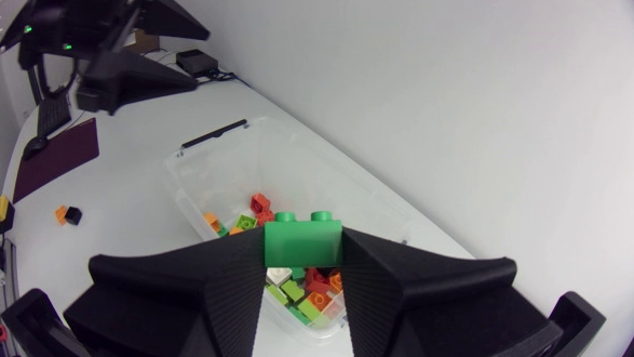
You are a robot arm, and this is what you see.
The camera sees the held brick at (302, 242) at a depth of 10.2 centimeters.
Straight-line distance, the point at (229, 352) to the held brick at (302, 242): 5.6 centimeters.
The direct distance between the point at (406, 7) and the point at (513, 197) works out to 42.7 centimeters.
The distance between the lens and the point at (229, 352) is 5.4 centimeters.
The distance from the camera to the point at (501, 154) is 36.5 centimeters.
